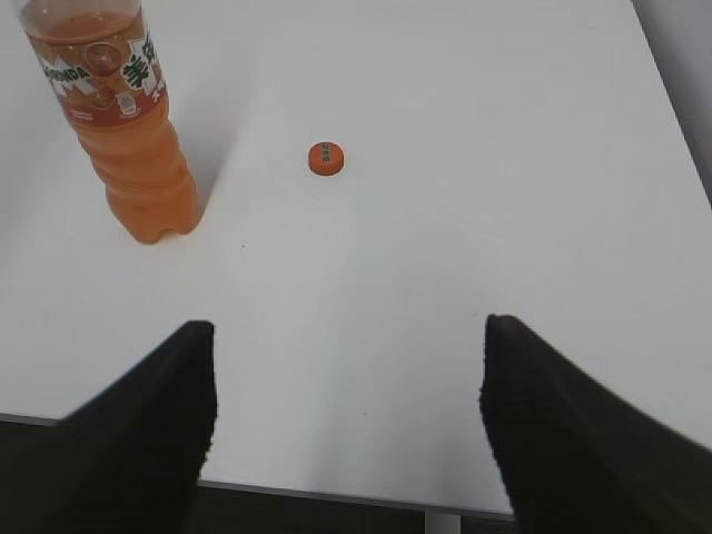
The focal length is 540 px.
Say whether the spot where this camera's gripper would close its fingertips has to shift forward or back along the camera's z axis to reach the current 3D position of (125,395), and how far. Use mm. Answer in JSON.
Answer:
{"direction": "back", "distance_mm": 35}

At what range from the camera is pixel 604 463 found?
0.07m

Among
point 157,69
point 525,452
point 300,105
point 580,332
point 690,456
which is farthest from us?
point 300,105

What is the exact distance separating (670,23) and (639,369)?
43.9 centimetres

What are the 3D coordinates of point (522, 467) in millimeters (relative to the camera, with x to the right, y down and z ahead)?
(29, 40, 99)

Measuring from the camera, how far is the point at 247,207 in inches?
17.23

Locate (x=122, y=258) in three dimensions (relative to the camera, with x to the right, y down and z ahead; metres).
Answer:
(-0.173, 0.009, 0.402)

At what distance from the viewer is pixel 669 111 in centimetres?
53.2

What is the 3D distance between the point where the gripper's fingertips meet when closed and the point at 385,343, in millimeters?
254

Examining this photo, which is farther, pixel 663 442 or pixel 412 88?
pixel 412 88

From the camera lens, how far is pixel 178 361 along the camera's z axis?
9.7 centimetres

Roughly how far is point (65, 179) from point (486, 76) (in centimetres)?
40.1

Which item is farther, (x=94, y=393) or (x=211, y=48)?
(x=211, y=48)

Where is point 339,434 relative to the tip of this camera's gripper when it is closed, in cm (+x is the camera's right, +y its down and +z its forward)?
(-1.0, 8.9, 21.2)

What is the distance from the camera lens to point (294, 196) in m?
0.45

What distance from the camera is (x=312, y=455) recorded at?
1.068 ft

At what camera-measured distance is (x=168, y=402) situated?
0.09m

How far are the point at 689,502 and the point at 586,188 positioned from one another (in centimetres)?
44.3

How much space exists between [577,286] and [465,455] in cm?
15.6

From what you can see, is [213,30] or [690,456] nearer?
[690,456]

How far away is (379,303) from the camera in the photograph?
0.39 m

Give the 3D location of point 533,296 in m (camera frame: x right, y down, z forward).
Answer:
(0.127, 0.036, 0.398)

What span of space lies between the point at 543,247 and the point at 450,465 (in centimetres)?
18.6

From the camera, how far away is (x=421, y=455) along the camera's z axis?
1.077 ft

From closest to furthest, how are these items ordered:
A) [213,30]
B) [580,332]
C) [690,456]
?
[690,456] → [580,332] → [213,30]

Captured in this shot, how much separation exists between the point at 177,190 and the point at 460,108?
278mm

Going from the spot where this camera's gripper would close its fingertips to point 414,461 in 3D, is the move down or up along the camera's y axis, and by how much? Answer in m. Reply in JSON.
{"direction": "down", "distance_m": 0.102}
